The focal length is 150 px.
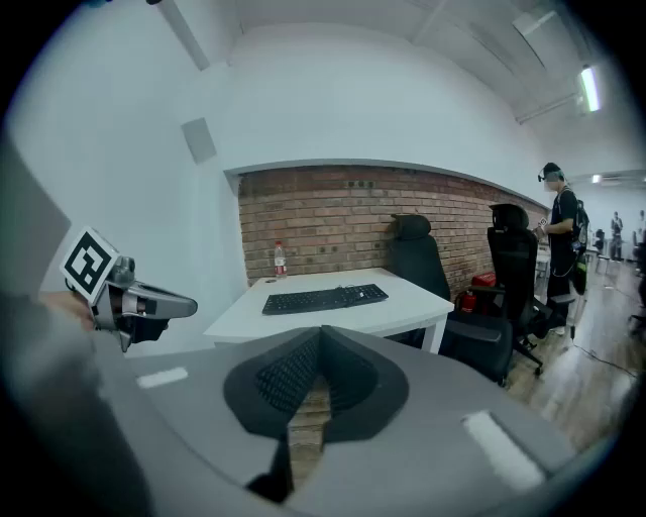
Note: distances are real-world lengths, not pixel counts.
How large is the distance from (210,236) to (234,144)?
52.7 centimetres

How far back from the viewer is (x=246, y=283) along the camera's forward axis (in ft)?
3.043

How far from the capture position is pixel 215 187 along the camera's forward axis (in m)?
0.657

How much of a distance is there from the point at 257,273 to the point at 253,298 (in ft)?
1.126

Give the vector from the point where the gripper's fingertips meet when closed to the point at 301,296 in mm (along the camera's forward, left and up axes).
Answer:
(458, 74, -110)

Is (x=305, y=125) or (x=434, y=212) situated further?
(x=434, y=212)

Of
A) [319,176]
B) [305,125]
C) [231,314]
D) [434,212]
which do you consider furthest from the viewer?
[434,212]

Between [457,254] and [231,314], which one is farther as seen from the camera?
[457,254]

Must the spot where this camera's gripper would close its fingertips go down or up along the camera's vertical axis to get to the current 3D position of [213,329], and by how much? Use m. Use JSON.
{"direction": "down", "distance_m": 0.181}

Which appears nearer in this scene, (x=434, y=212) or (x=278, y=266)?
(x=278, y=266)

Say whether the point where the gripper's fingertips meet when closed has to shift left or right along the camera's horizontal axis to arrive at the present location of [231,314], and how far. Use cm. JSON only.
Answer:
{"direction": "left", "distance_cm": 31.8}

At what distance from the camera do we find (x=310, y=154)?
0.734 metres

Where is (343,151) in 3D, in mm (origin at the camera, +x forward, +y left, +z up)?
(748, -116, 560)

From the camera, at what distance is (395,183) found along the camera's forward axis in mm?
939

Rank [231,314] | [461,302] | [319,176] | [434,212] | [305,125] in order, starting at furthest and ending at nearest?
[461,302] → [434,212] → [319,176] → [305,125] → [231,314]

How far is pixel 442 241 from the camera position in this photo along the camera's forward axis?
1020 millimetres

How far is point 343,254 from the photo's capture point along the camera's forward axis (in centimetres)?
96.7

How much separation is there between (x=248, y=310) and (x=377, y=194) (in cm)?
96.9

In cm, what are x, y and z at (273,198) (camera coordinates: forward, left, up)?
(89.3, 30.7, 34.2)

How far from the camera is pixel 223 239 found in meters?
0.725

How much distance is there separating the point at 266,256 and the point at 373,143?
0.943 meters

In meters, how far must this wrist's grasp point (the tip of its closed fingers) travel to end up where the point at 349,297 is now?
0.446

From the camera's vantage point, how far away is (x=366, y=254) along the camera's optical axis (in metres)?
0.979

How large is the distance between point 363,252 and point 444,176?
3.105 ft

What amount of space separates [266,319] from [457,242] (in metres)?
1.469

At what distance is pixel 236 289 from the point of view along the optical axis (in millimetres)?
801

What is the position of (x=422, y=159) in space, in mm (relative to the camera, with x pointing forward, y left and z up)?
(792, -645, 612)
